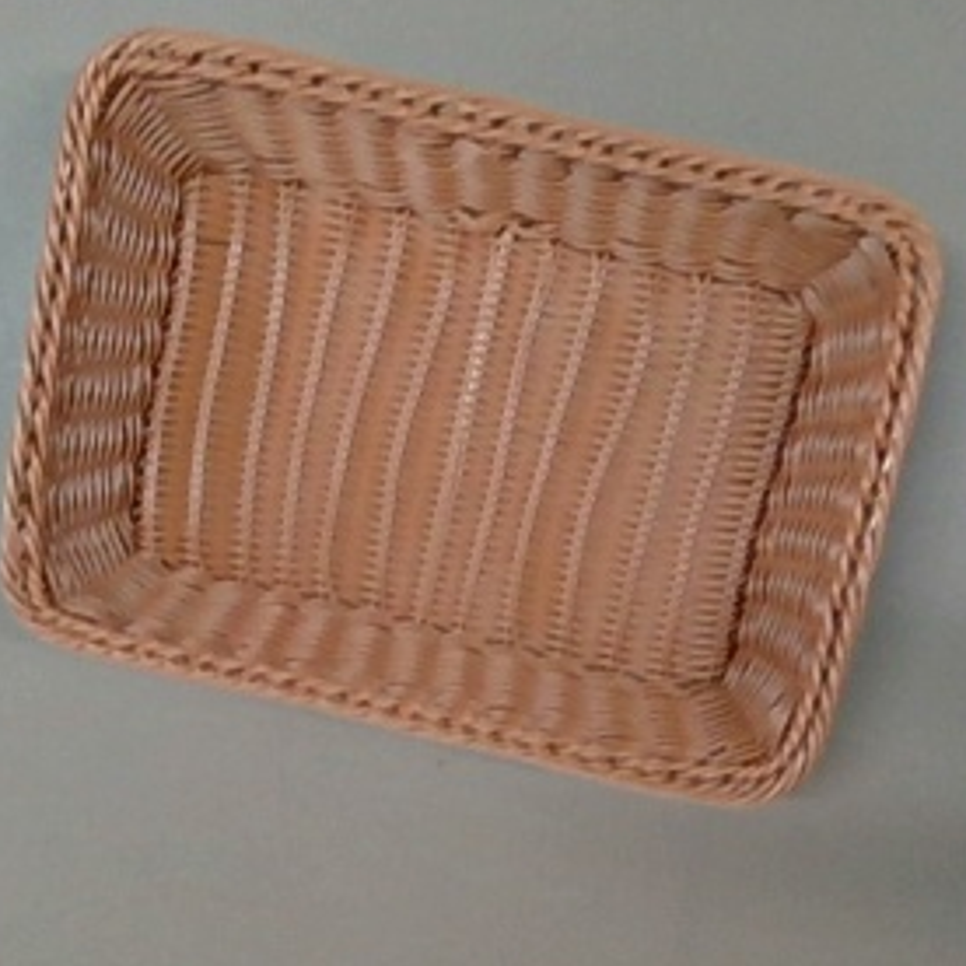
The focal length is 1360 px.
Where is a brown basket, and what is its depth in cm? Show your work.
Pixel: (460, 418)
Opposite edges: (38, 318), (883, 517)
Span in pixels = √((883 - 38)² + (517 - 318)²) = 868 px
True span ≈ 34.3 cm
Distance = focal length × true span / span in pixels = 1360 × 34.3 / 868 = 53.7 cm
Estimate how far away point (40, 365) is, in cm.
54.0
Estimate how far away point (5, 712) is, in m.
0.63
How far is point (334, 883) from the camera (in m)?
0.63
